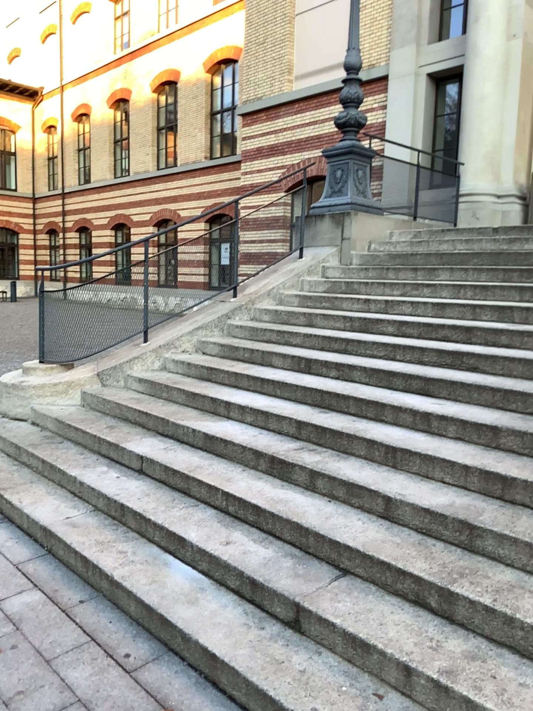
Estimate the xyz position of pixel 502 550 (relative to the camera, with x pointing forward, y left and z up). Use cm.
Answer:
(244, -99, -84)

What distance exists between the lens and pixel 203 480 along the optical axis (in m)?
3.38

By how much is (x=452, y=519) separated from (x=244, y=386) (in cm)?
212

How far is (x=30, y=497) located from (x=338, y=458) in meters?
2.05

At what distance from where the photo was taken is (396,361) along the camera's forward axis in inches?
164

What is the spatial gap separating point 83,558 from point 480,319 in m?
3.14

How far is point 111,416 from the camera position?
463cm

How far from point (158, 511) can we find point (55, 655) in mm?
961

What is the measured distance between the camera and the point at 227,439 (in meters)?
3.78

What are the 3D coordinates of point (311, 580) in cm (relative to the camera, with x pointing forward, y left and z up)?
(254, -20, -101)

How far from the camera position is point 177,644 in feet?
8.20

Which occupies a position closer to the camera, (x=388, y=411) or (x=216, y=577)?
(x=216, y=577)

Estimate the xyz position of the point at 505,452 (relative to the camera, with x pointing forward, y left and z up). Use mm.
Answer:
(2965, -1213, -531)

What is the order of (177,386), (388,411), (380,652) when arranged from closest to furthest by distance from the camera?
(380,652)
(388,411)
(177,386)

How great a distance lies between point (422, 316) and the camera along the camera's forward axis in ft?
15.2

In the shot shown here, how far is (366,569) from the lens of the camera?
8.38 feet

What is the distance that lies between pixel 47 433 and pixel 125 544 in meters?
1.93

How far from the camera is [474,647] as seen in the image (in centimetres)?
211

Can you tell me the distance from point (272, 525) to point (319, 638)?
0.71 m

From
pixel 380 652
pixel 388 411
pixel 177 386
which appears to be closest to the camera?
pixel 380 652

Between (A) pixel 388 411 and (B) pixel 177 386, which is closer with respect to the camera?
(A) pixel 388 411

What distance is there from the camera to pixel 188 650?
8.03 ft
